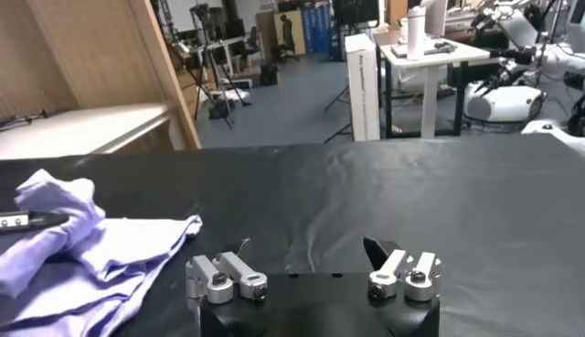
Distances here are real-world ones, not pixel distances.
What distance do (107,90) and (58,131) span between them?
21.20 inches

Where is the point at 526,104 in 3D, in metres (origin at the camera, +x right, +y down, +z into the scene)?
(1.759, -0.517, 2.255)

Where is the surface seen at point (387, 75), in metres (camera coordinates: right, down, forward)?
(0.669, -0.700, 2.153)

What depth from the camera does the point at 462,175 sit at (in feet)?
1.529

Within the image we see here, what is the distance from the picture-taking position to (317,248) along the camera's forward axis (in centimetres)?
37.8

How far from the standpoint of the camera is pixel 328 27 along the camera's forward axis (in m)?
6.276

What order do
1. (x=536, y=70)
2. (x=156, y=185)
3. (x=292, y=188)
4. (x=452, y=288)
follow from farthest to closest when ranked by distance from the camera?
(x=536, y=70), (x=156, y=185), (x=292, y=188), (x=452, y=288)

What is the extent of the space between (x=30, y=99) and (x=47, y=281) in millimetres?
2052

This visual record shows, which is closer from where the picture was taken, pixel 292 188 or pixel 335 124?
pixel 292 188

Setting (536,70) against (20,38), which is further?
(20,38)

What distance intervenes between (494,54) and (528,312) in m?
1.283

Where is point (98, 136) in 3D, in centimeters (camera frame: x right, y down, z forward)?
(-67.5, -12.5, 103.0)

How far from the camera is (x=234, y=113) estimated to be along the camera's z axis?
13.013ft

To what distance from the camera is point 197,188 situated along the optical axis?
56.4 cm

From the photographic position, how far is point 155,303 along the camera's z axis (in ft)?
1.115

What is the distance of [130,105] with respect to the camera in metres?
1.408

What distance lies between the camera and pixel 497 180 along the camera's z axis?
1.436 ft

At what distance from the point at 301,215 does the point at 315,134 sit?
2478mm

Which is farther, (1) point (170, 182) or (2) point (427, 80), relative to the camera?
(2) point (427, 80)

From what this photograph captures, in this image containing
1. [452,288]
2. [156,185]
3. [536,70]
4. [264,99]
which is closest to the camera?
[452,288]

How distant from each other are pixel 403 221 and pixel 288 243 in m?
0.154

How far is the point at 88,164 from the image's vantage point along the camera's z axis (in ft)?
2.516

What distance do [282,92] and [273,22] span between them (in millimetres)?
2241
